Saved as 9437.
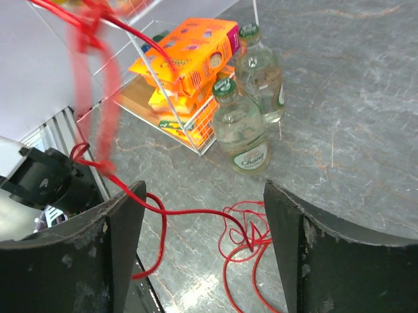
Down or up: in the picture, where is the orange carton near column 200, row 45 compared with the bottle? up
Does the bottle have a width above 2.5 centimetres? yes
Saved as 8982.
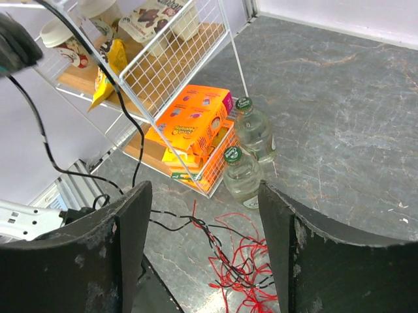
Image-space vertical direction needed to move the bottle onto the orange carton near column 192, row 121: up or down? up
